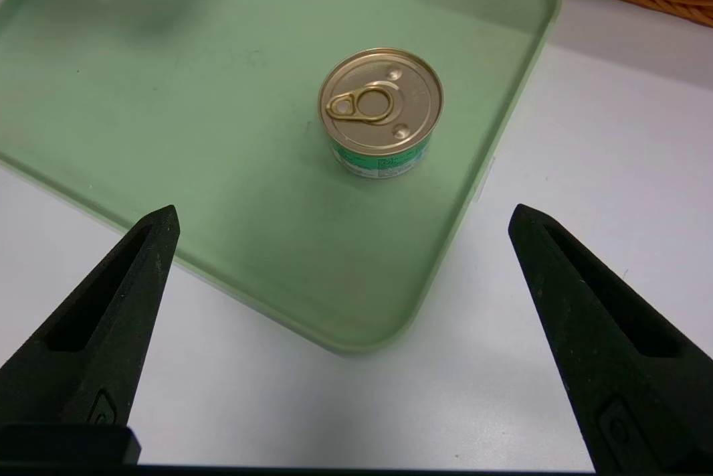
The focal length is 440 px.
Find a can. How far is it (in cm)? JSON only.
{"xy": [380, 92], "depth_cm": 23.6}
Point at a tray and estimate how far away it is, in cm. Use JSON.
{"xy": [136, 95], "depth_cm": 30.4}
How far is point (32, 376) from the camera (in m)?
0.068
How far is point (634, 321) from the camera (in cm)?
7.6
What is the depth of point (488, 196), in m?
0.247
